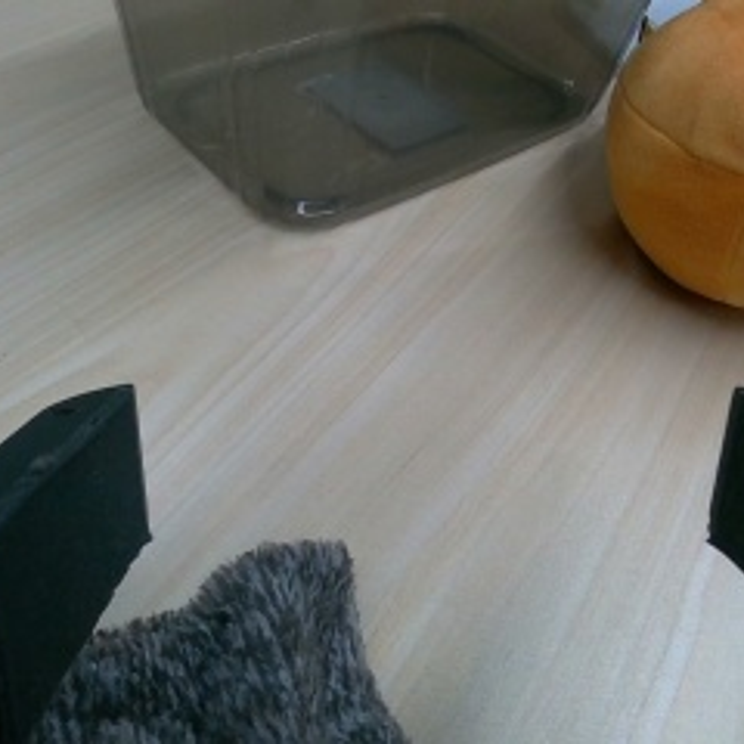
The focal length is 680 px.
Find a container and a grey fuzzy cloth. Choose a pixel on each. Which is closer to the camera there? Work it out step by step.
Container: pixel (339, 100), depth ≈ 21.3 cm
Grey fuzzy cloth: pixel (240, 668), depth ≈ 12.7 cm
Compare the depths: 12.7 < 21.3
Closer to the camera: grey fuzzy cloth
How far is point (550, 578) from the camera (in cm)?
17.4
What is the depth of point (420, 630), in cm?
16.2
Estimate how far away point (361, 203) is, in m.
0.255
